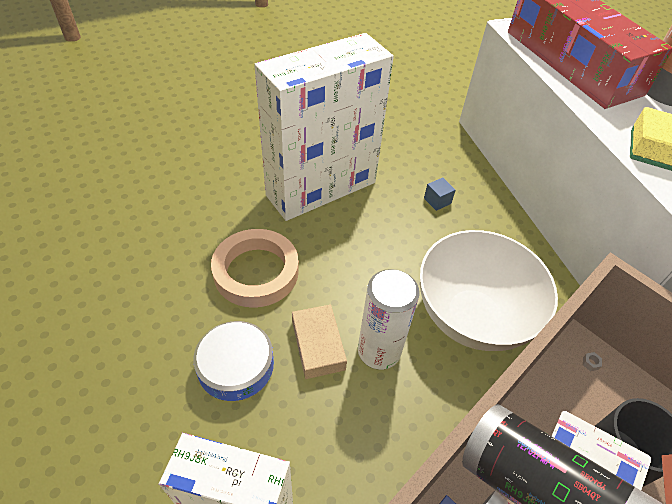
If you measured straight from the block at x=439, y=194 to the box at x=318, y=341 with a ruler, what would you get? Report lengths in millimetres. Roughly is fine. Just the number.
296

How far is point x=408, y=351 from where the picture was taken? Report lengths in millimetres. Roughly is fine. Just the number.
622

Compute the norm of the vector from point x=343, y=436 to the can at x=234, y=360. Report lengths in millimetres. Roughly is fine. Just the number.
143

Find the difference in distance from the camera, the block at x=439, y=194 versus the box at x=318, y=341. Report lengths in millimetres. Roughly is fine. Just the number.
151

